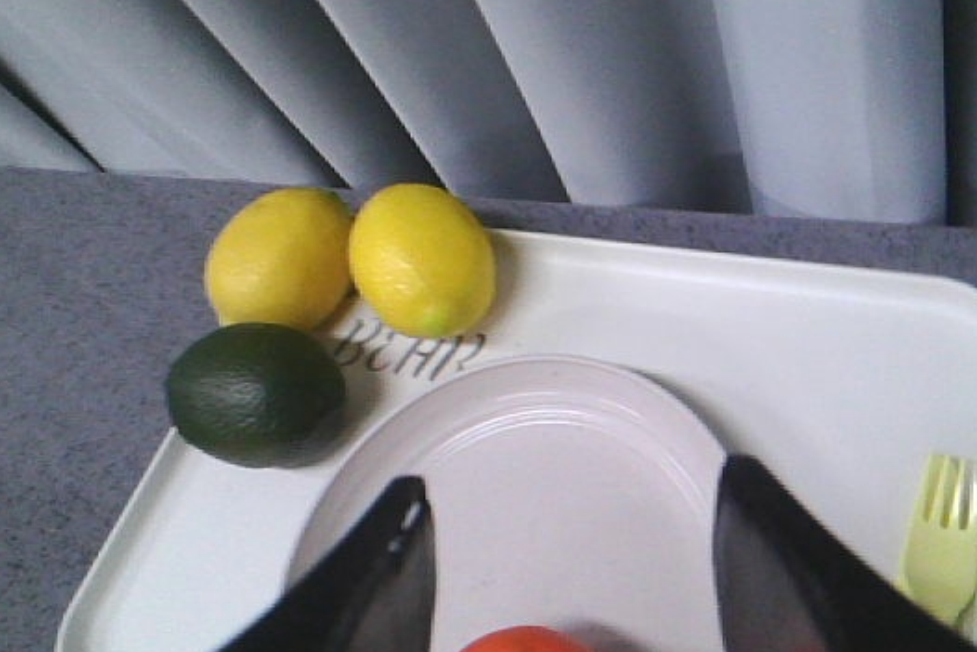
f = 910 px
Would an arrow drawn from the gripper pointing away from the lemon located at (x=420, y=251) aim to the right or left?

right

From the camera's point of view, which way should the gripper move to get away from the lemon, left or right?

right

